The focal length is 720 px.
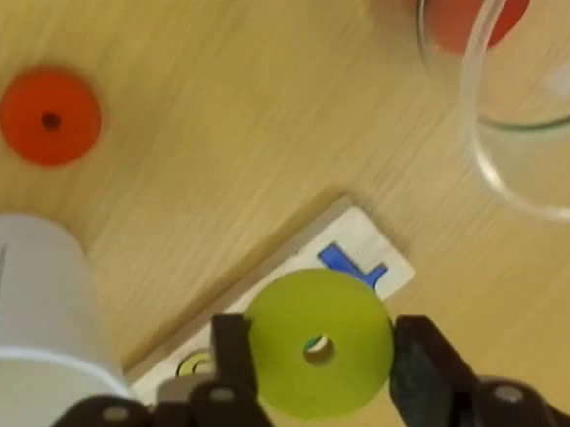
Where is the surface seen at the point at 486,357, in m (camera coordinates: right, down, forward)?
(0.107, 0.078, 0.400)

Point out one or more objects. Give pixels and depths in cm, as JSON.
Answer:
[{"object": "yellow tile", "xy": [321, 313], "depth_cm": 16.5}]

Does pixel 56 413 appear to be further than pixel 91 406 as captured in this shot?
Yes

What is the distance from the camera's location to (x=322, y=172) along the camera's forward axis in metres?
0.314

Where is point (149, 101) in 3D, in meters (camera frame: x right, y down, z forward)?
(-0.053, -0.043, 0.276)

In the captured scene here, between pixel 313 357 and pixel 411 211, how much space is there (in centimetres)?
18.0

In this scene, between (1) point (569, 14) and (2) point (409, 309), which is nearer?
(1) point (569, 14)

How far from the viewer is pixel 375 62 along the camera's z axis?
297 millimetres

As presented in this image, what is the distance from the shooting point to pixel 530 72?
319mm

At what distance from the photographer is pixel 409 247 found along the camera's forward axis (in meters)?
0.347

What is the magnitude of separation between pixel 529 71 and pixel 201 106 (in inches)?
5.46

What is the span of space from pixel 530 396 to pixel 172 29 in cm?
18.8

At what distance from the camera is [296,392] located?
0.545 ft

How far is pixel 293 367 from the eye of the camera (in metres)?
0.165

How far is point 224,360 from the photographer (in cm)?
14.0

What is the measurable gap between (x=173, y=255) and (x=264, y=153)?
6.0 cm

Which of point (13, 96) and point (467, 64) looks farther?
point (13, 96)

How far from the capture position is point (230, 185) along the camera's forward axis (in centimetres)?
30.4
